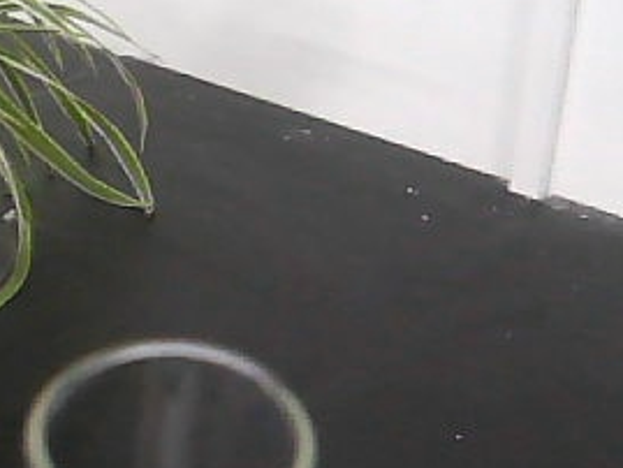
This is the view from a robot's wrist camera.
**Question:** Estimate the distance from the camera to the spot at (283,369). In inches, please. Use a full sentence.
**Answer:** From the lens, the spot at (283,369) is about 27.8 inches away.

**Question:** Estimate the distance from the camera to the spot at (202,163). In inches, please. Use a full sentence.
**Answer:** From the lens, the spot at (202,163) is about 36.7 inches away.

**Question:** Estimate the distance from the camera to the spot at (480,408). In inches, please. Use a full sentence.
**Answer:** From the lens, the spot at (480,408) is about 26.8 inches away.

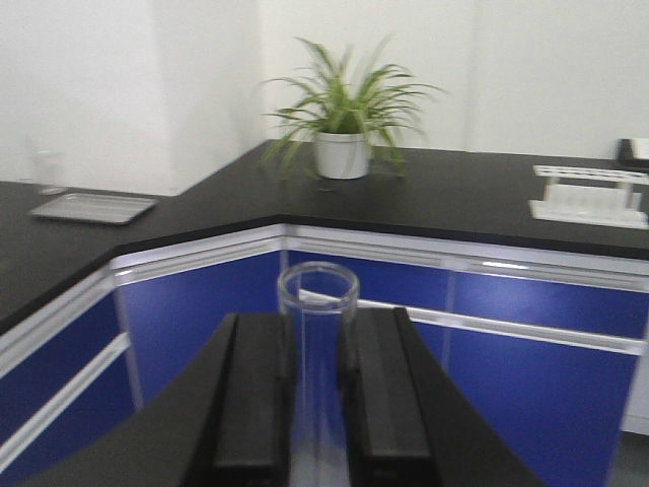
**Question:** Estimate the distance from the camera to the spot at (607,273). In inches, please. Use a full sentence.
**Answer:** From the lens, the spot at (607,273) is about 39.6 inches away.

**Question:** Estimate the distance from the camera to the spot at (611,365). In inches, please. Use a full sentence.
**Answer:** From the lens, the spot at (611,365) is about 42.1 inches away.

**Question:** Estimate the distance from the camera to the spot at (446,128). In inches, please. Use a full sentence.
**Answer:** From the lens, the spot at (446,128) is about 65.5 inches away.

